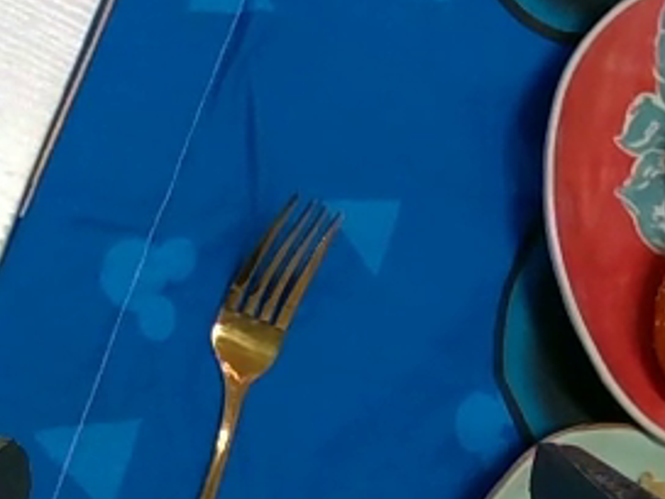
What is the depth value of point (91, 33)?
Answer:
About 12.8 inches.
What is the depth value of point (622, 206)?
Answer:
About 17.5 inches.
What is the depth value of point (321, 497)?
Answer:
About 13.7 inches.
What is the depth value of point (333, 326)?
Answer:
About 14.1 inches.
